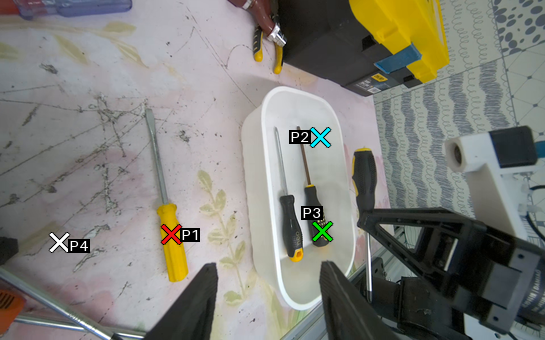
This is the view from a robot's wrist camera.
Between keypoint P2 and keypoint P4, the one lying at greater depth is keypoint P2.
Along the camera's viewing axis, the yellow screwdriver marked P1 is 0.183 m out.
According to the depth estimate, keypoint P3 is 0.307 m from the camera.
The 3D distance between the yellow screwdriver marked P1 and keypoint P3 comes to 0.221 m.
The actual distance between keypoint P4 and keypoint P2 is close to 0.329 m.
